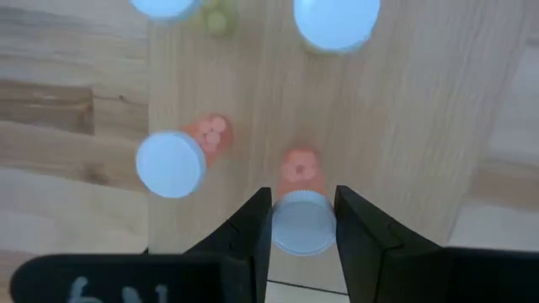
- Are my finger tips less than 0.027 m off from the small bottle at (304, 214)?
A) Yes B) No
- A)
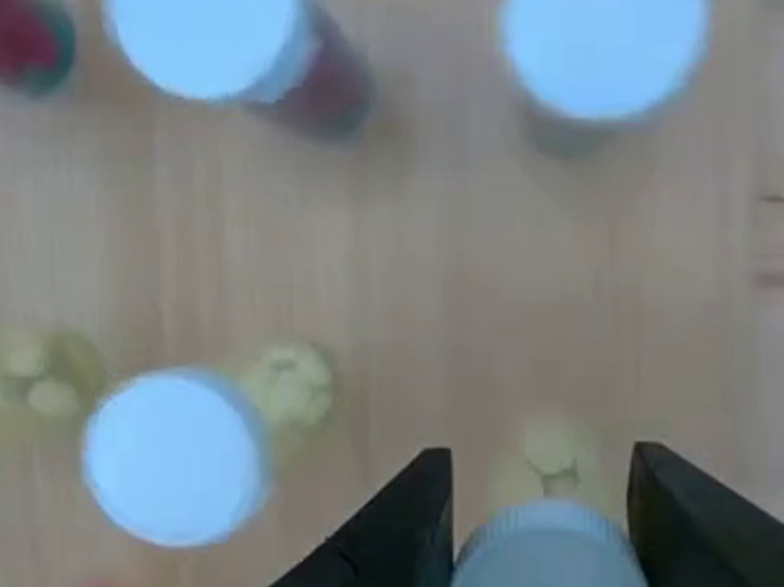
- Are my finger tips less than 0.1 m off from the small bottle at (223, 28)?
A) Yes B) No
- A)
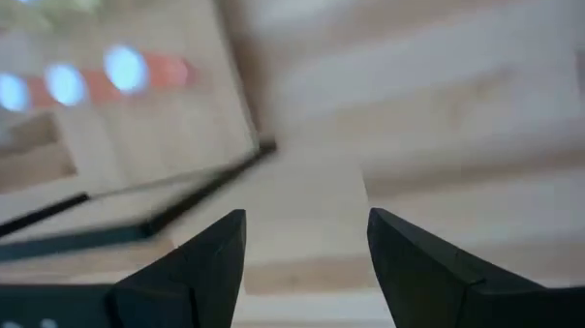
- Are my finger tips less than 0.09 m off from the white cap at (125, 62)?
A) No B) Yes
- A)
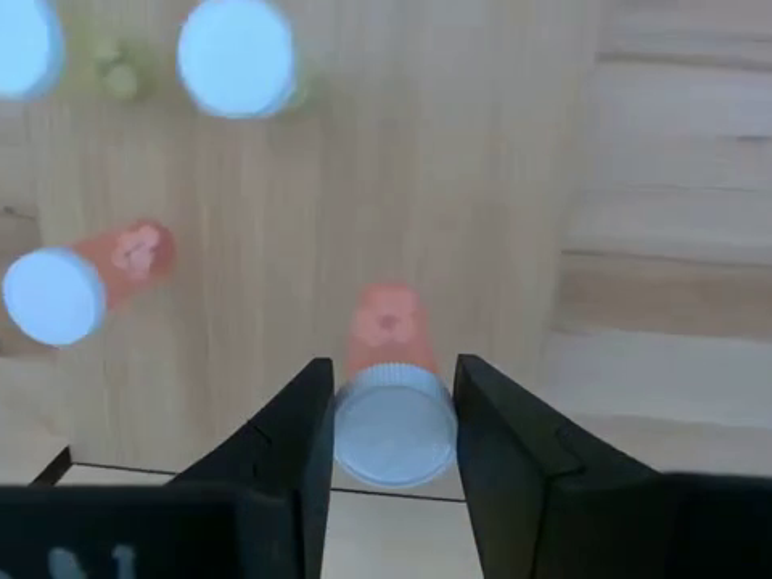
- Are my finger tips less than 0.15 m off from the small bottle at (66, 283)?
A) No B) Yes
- B)
